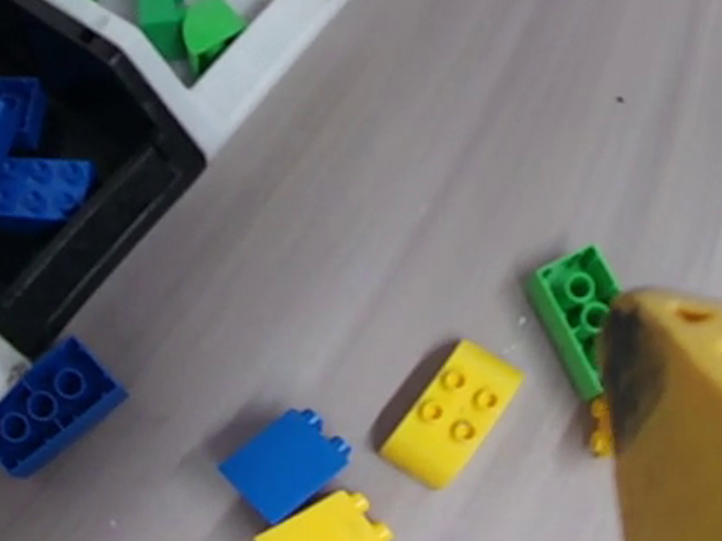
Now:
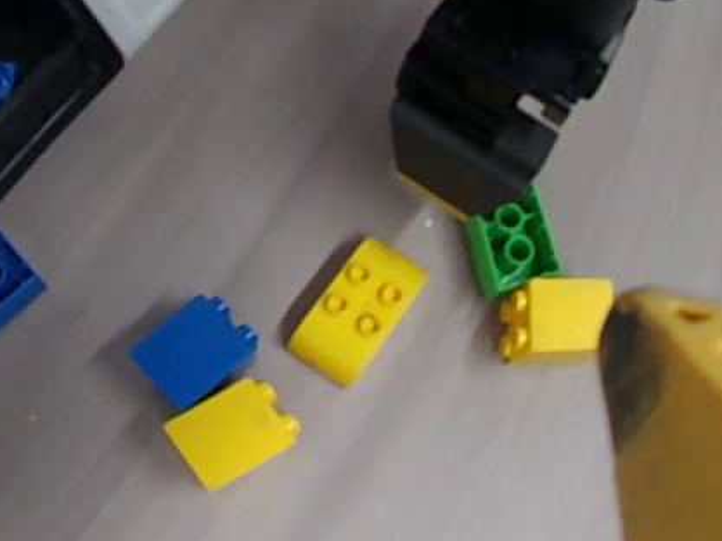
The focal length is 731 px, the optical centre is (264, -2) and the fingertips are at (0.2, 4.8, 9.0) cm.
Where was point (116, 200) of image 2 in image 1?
[200, 306]
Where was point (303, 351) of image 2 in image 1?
[396, 457]
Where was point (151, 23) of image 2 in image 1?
[234, 121]
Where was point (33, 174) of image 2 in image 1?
[113, 282]
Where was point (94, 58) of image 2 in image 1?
[175, 160]
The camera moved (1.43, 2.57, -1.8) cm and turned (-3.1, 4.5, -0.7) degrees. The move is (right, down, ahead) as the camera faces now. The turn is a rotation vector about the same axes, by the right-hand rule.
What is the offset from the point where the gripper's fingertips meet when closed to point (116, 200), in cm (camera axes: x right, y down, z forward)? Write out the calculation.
In image 1: (200, 306)
Lens distortion: too large to triangulate
Estimated depth ≈ 32.1 cm
Right of the camera ≈ -6.8 cm
Down from the camera ≈ 9.3 cm
From the fingertips = (right, down, depth) - fingertips = (-6.8, 9.3, 32.1) - (0.2, 4.8, 9.0) = (-7.0, 4.5, 23.1) cm
If I closed now, would that point be between the fingertips? no
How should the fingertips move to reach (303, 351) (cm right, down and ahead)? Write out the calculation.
In image 1: (396, 457)
Lens distortion: too large to triangulate
Estimated depth ≈ 26.9 cm
Right of the camera ≈ 1.6 cm
Down from the camera ≈ 14.3 cm
From the fingertips = (right, down, depth) - fingertips = (1.6, 14.3, 26.9) - (0.2, 4.8, 9.0) = (1.4, 9.5, 17.9) cm
If I closed now, would that point be between the fingertips? no
